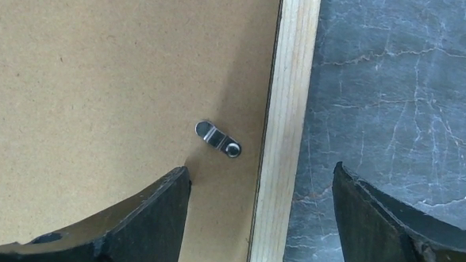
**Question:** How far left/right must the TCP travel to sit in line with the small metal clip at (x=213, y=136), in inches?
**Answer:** 0.9 in left

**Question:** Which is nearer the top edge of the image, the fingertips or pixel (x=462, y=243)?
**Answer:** the fingertips

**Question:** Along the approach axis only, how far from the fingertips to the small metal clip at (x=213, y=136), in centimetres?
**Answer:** 1.8 cm

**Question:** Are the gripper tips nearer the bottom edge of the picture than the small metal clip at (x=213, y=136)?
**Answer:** yes

